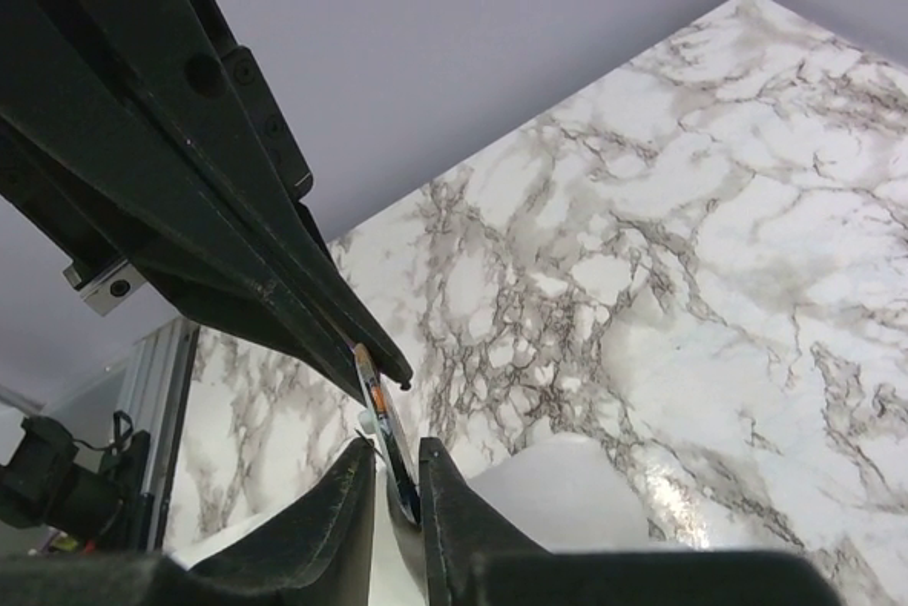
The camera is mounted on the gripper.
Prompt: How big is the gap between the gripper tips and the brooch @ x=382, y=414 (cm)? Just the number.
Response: 1.3

